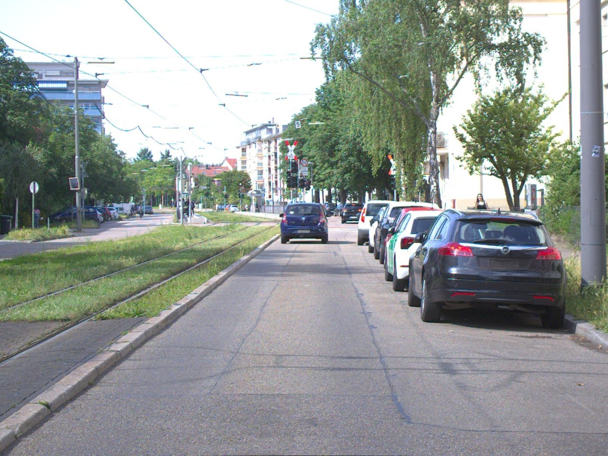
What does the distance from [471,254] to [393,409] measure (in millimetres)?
6497

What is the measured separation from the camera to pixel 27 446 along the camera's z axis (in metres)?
8.21

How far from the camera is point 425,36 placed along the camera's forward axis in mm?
44126

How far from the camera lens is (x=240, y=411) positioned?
31.4ft

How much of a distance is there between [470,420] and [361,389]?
164 cm

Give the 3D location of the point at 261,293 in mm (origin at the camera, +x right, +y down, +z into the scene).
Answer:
(-671, 1030, 20541)

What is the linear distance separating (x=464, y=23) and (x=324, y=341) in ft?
98.9

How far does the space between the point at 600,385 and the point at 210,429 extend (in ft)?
13.8

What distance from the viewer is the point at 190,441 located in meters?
8.43

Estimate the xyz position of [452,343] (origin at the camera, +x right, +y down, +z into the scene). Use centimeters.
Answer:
(162, 125, 1424)

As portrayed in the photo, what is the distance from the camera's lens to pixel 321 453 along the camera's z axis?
8087mm

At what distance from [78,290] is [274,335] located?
6.56 m

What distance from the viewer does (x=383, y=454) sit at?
8035 millimetres

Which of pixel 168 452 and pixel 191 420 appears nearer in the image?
pixel 168 452

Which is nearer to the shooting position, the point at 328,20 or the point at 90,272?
the point at 90,272

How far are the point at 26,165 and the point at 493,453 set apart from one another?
242 ft

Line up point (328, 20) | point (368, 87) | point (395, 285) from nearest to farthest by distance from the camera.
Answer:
point (395, 285) → point (328, 20) → point (368, 87)

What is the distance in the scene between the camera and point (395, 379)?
11.4 m

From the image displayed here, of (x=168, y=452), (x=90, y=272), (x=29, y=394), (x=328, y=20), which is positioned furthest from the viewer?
(x=328, y=20)

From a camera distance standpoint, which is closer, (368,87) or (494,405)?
(494,405)

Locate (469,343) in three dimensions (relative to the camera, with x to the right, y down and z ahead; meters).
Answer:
(1.81, 1.25, 14.23)

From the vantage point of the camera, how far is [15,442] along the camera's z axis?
26.6ft

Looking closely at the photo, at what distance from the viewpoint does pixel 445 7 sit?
4409 centimetres
